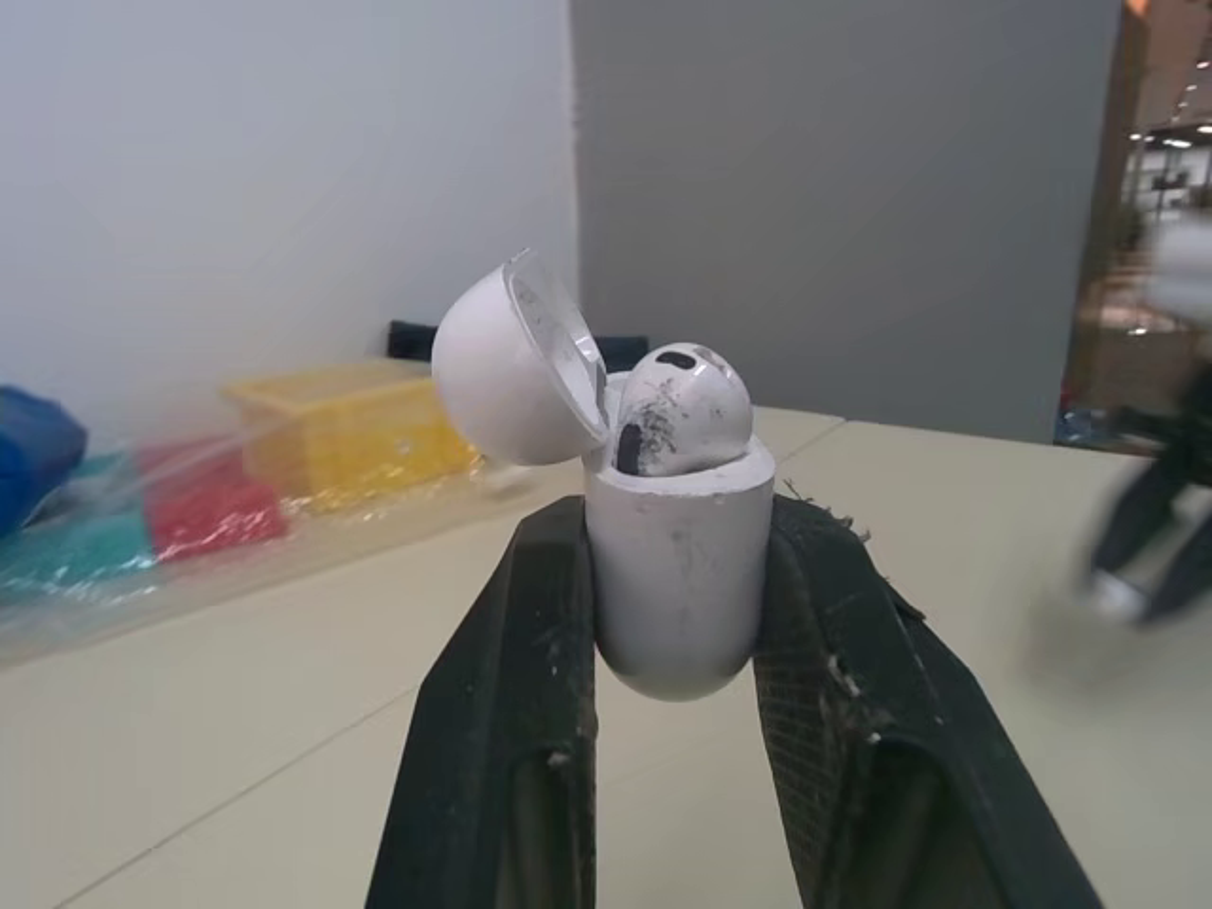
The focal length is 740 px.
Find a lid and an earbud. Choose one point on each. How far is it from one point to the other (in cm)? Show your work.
Lid: pixel (519, 370), depth ≈ 7.0 cm
Earbud: pixel (684, 406), depth ≈ 7.4 cm
Offset in the image plane ≈ 1.6 cm
Depth offset = 7.4 − 7.0 = 0.4 cm
Total distance = √(offset in the image plane² + depth offset²) = √(1.6² + 0.4²) = 1.6 cm
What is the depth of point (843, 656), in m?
0.06
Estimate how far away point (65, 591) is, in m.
0.38
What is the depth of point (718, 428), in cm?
7.5
